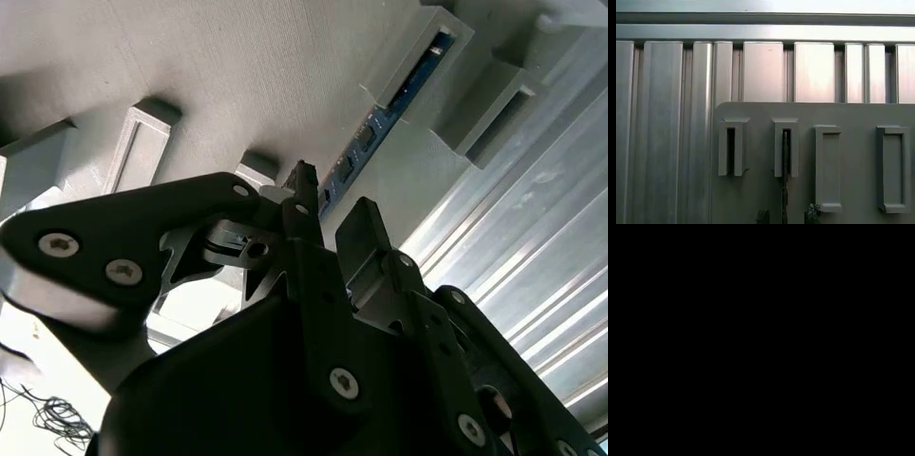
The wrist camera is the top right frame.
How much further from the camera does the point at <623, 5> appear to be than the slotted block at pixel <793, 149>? 2.9 centimetres.
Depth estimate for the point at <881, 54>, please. 18.9 centimetres.
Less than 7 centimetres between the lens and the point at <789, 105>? No.
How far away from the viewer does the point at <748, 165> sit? 18.0 centimetres.
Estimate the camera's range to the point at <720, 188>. 18.0 centimetres.
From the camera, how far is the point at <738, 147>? 16.1 centimetres.
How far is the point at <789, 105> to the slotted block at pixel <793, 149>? 3.6 centimetres.
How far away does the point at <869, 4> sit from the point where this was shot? 19.0 centimetres.
